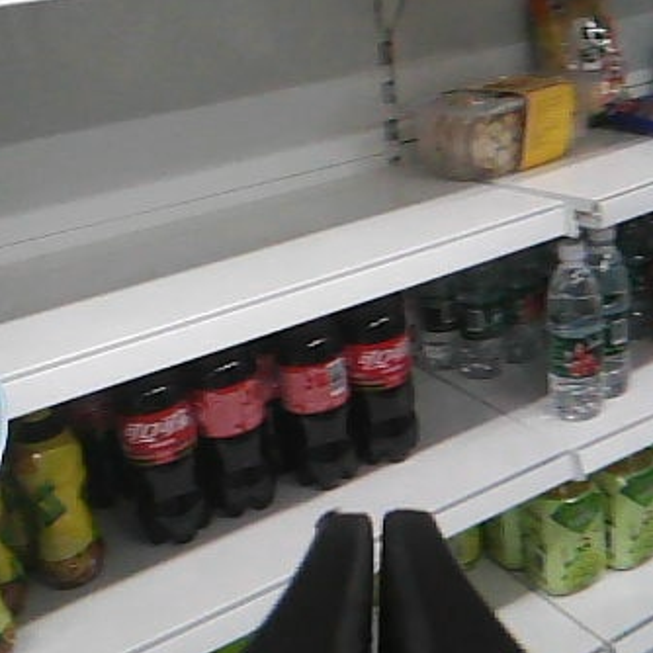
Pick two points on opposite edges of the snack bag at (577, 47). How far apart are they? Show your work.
Real size ≈ 10.9 cm
Edge pixels: (537, 56), (617, 40)
Size in the image = sqrt((617 - 537)^2 + (56 - 40)^2) = 82 px
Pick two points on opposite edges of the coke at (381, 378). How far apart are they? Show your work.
Real size ≈ 6.7 cm
Edge pixels: (350, 381), (410, 376)
Size in the image = sqrt((410 - 350)^2 + (381 - 376)^2) = 60 px
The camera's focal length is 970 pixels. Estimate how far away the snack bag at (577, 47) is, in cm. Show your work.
Distance from the camera = focal length * real size / size in the image = 970 * 10.9 / 82 = 128.9 cm
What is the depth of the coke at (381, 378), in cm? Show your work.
Distance from the camera = focal length * real size / size in the image = 970 * 6.7 / 60 = 108.3 cm
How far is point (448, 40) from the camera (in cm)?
125.4
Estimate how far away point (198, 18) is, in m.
1.089
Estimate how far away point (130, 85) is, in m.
1.071
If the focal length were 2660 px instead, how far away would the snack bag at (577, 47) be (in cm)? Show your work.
Distance from the camera = focal length * real size / size in the image = 2660 * 10.9 / 82 = 353.6 cm
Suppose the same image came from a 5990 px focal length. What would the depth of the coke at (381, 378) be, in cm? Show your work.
Distance from the camera = focal length * real size / size in the image = 5990 * 6.7 / 60 = 668.9 cm
